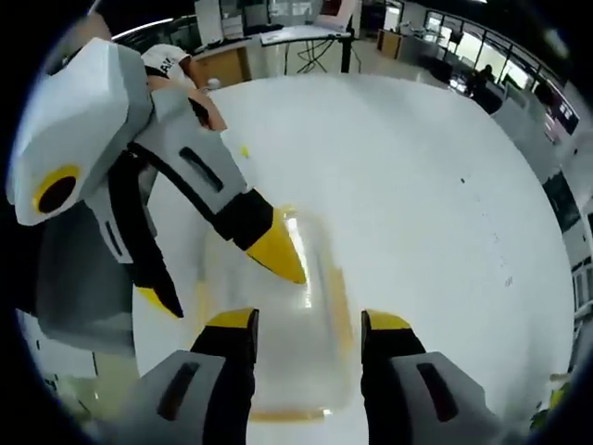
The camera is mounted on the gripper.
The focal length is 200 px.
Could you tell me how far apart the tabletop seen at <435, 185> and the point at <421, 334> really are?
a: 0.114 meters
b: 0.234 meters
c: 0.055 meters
b
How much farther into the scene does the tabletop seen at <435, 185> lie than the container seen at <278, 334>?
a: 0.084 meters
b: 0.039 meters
a
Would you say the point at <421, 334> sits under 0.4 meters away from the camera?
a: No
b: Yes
b
